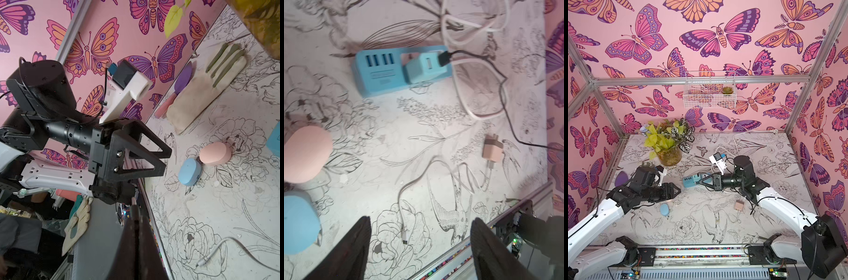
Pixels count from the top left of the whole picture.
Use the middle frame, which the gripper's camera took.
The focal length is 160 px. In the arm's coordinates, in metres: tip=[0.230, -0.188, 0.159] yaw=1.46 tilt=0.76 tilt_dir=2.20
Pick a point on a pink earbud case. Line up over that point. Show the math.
Pink earbud case: pixel (303, 154)
Spot straight below the gripper: (360, 177)
Offset right in the image: about -0.062 m
Offset up in the image: about 0.035 m
Image right, in the arm's axes = (cos(yaw), sin(yaw)) = (cos(1.46), sin(1.46)) = (0.111, 0.994)
Image up, in the arm's axes = (-sin(yaw), cos(yaw)) = (-0.994, 0.111)
Move = offset right * image right + offset up * image up = -0.062 * (0.111, 0.994) + 0.035 * (-0.994, 0.111) = (-0.042, -0.058) m
Target = tip + move = (0.230, -0.188) + (-0.042, -0.058) = (0.188, -0.246) m
Length of the move = sqrt((-0.042)^2 + (-0.058)^2) = 0.072 m
Lined up before the move (within 0.02 m)? 0.072 >= 0.02, so no
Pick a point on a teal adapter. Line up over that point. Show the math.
Teal adapter: pixel (426, 68)
Spot straight below the gripper: (360, 177)
Offset right in the image: about 0.056 m
Offset up in the image: about 0.128 m
Image right, in the arm's axes = (cos(yaw), sin(yaw)) = (cos(1.46), sin(1.46)) = (0.111, 0.994)
Image up, in the arm's axes = (-sin(yaw), cos(yaw)) = (-0.994, 0.111)
Move = offset right * image right + offset up * image up = 0.056 * (0.111, 0.994) + 0.128 * (-0.994, 0.111) = (-0.121, 0.070) m
Target = tip + move = (0.230, -0.188) + (-0.121, 0.070) = (0.109, -0.118) m
Length of the move = sqrt((-0.121)^2 + 0.070^2) = 0.140 m
Lined up before the move (within 0.02 m)? 0.140 >= 0.02, so no
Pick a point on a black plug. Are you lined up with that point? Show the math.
Black plug: pixel (444, 58)
Spot straight below the gripper: (360, 177)
Offset right in the image: about 0.075 m
Offset up in the image: about 0.140 m
Image right, in the arm's axes = (cos(yaw), sin(yaw)) = (cos(1.46), sin(1.46)) = (0.111, 0.994)
Image up, in the arm's axes = (-sin(yaw), cos(yaw)) = (-0.994, 0.111)
Move = offset right * image right + offset up * image up = 0.075 * (0.111, 0.994) + 0.140 * (-0.994, 0.111) = (-0.131, 0.090) m
Target = tip + move = (0.230, -0.188) + (-0.131, 0.090) = (0.099, -0.098) m
Length of the move = sqrt((-0.131)^2 + 0.090^2) = 0.159 m
Lined up (within 0.02 m)? 0.159 >= 0.02, so no
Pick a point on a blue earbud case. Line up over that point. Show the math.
Blue earbud case: pixel (290, 221)
Spot straight below the gripper: (360, 177)
Offset right in the image: about -0.073 m
Offset up in the image: about -0.028 m
Image right, in the arm's axes = (cos(yaw), sin(yaw)) = (cos(1.46), sin(1.46)) = (0.111, 0.994)
Image up, in the arm's axes = (-sin(yaw), cos(yaw)) = (-0.994, 0.111)
Move = offset right * image right + offset up * image up = -0.073 * (0.111, 0.994) + (-0.028) * (-0.994, 0.111) = (0.020, -0.076) m
Target = tip + move = (0.230, -0.188) + (0.020, -0.076) = (0.250, -0.264) m
Length of the move = sqrt(0.020^2 + (-0.076)^2) = 0.079 m
Lined up before the move (within 0.02 m)? 0.079 >= 0.02, so no
